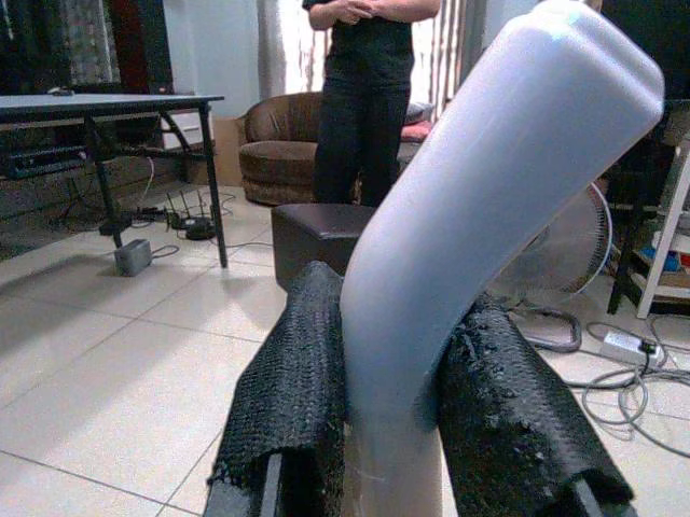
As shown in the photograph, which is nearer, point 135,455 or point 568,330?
point 135,455

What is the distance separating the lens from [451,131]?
6.6 cm

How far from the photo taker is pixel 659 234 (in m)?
1.301

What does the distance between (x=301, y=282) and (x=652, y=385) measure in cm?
123.0

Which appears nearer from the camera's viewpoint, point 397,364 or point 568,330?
point 397,364

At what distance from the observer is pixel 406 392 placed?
0.073 meters

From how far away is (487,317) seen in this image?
7.3cm

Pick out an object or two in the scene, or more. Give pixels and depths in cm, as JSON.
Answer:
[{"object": "white dustpan handle", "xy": [485, 215], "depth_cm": 6.3}]

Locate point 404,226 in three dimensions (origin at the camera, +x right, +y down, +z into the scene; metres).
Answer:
(0.009, -0.004, 0.069)

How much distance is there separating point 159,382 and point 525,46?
1115mm

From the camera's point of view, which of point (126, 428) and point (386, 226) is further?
point (126, 428)

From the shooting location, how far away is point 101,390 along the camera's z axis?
0.989 m

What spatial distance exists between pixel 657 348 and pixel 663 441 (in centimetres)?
32.4

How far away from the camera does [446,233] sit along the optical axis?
65 millimetres

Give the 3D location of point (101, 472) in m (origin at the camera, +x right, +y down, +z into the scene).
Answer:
(-0.448, 0.398, 0.796)

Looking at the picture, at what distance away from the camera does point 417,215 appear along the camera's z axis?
0.067 m

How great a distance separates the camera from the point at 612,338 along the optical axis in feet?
3.772
